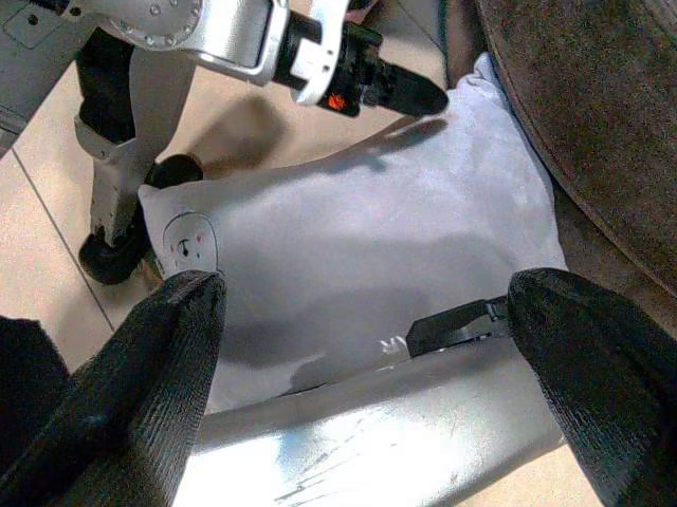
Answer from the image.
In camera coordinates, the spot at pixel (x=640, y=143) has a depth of 256 mm.
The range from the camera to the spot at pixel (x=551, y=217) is 361 mm.
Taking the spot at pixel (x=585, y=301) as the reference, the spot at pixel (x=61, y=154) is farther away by 556 mm.
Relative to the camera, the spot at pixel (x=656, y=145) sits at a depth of 247 mm.
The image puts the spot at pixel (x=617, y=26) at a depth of 236 mm.
